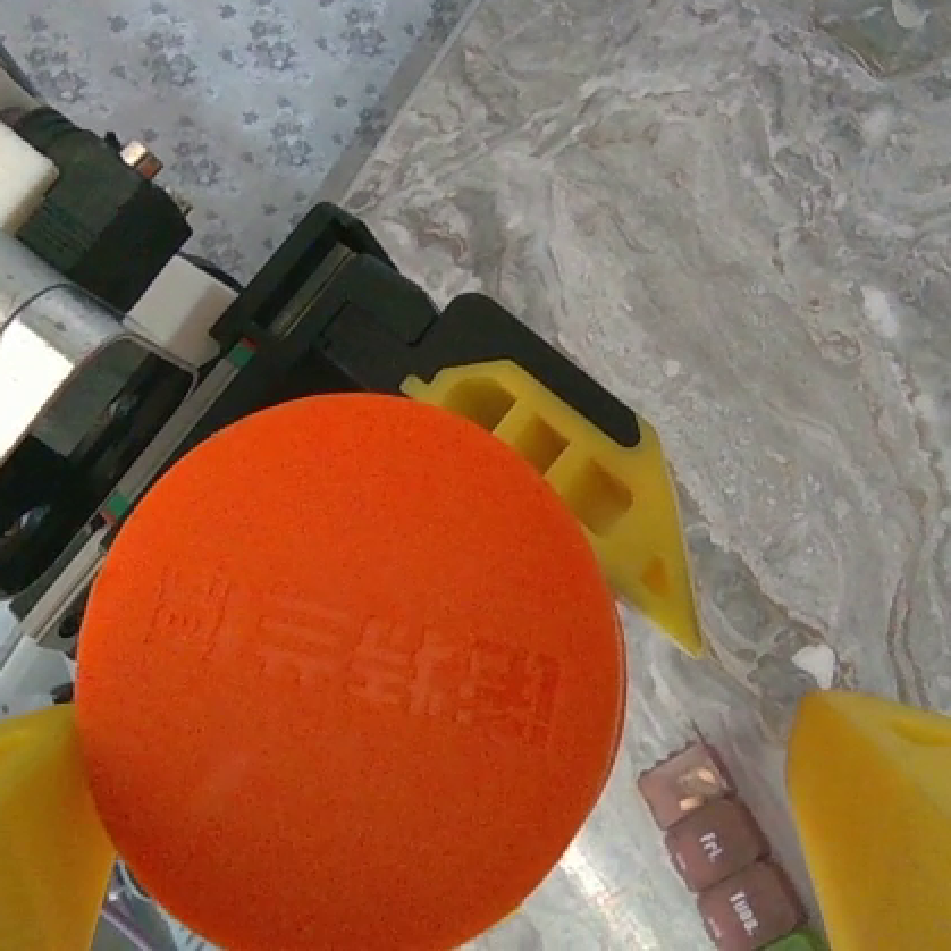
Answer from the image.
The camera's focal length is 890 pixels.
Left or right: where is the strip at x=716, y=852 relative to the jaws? The strip at x=716, y=852? right.
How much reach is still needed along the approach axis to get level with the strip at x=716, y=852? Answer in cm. The strip at x=716, y=852: 20.4 centimetres.
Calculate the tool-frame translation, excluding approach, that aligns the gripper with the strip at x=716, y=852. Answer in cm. Move 12.2 centimetres to the right and 28.0 centimetres down.
